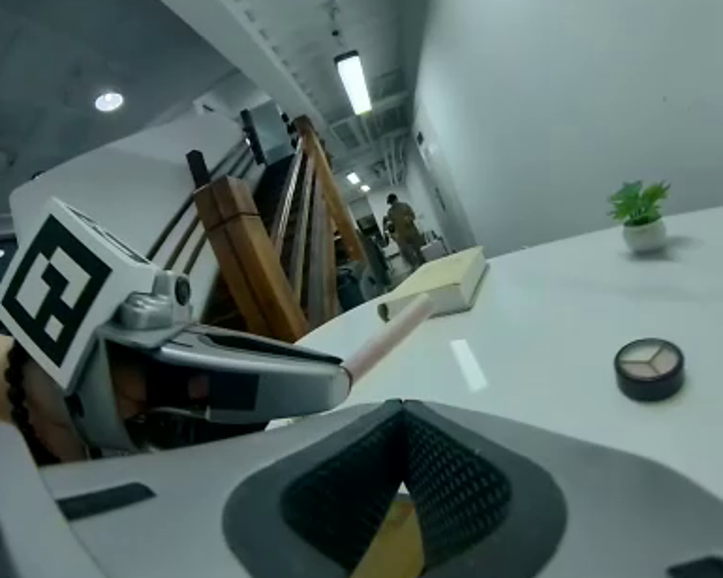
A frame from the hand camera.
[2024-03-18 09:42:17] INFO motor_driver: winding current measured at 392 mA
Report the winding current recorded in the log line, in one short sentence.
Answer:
The winding current was 392 mA.
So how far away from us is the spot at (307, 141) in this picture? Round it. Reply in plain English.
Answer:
In this image, the depth of the spot at (307, 141) is roughly 2.8 m.
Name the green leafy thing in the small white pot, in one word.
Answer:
Plant
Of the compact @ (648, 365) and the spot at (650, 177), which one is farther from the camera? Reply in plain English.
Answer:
Between the spot at (650, 177) and the compact @ (648, 365), the one lying at greater depth is the spot at (650, 177).
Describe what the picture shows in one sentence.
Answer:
A gripper's-eye view of a white table holding a small potted plant, a round three-section compact and a pale yellow book-like block, with another gripper device at the left and a wooden-railed staircase and a person in the background.
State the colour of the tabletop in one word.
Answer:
White
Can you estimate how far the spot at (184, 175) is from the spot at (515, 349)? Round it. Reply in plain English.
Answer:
Measured point to point, the spot at (515, 349) and the spot at (184, 175) are 3.8 m apart.
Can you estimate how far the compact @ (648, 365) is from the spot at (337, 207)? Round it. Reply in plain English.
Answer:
Measured point to point, the spot at (337, 207) and the compact @ (648, 365) are 3.0 m apart.
